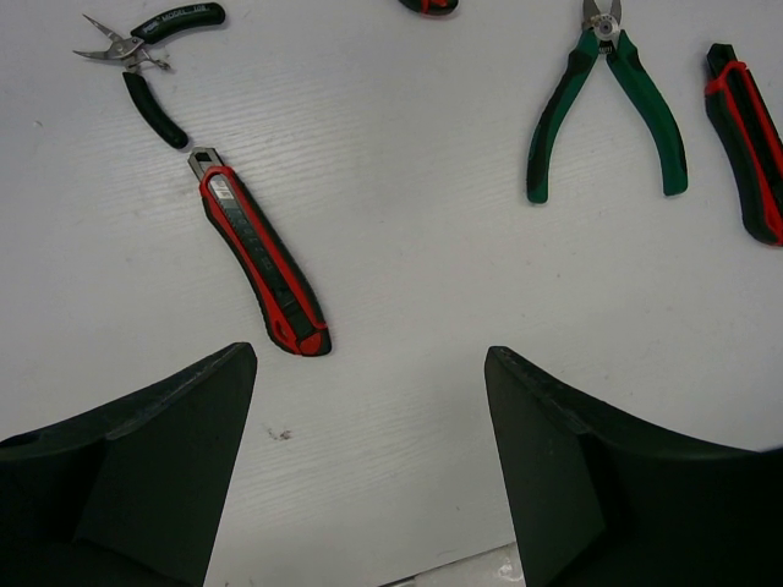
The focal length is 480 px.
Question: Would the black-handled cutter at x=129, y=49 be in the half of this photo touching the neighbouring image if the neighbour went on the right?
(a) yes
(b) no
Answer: (b) no

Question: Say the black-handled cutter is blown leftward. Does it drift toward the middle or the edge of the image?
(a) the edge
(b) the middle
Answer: (a) the edge

